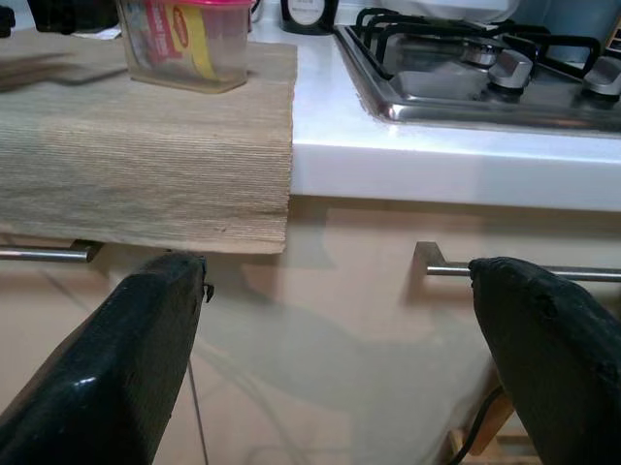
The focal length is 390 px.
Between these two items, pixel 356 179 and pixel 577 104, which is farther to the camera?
pixel 577 104

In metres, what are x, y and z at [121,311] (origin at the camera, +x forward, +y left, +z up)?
(0.066, 0.031, -0.014)

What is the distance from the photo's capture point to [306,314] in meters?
0.330

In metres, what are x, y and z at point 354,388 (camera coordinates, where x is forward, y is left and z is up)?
(0.388, -0.048, -0.161)

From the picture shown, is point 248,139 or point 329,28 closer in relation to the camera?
point 248,139

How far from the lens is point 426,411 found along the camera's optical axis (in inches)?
16.09

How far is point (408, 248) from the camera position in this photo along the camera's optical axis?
0.959ft

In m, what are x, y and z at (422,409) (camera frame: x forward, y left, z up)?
(0.408, -0.122, -0.191)

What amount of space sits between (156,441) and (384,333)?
0.294 meters

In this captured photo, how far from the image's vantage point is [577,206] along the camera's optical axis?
0.834ft

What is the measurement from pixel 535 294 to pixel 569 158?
21.2 centimetres

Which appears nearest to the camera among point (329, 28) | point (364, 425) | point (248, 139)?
point (248, 139)

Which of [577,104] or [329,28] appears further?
[329,28]

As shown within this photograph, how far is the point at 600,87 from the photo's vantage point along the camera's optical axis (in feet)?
0.963

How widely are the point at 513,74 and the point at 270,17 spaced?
52.3 centimetres

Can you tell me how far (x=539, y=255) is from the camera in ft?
0.953

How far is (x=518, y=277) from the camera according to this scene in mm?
81

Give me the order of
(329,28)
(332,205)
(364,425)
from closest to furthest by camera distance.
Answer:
(332,205)
(364,425)
(329,28)

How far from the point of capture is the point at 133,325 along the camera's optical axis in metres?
0.063

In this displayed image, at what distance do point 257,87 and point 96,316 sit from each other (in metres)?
0.282

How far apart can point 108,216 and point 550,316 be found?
236 millimetres

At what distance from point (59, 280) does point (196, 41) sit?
8.24 inches

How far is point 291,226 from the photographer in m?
0.278
